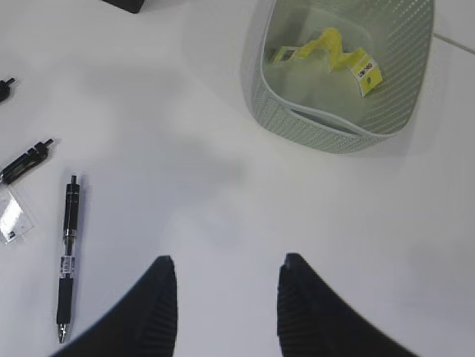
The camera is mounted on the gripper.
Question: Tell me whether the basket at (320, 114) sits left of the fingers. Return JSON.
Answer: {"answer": false}

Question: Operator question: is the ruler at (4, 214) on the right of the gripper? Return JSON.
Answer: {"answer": false}

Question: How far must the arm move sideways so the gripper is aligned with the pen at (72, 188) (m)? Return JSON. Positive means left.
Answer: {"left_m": 0.137}

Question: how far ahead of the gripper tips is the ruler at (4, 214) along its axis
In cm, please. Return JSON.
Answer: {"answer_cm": 23.0}

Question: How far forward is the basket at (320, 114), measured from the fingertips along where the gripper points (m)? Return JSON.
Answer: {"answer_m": 0.232}

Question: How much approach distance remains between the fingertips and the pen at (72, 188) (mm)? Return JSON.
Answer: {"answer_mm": 241}

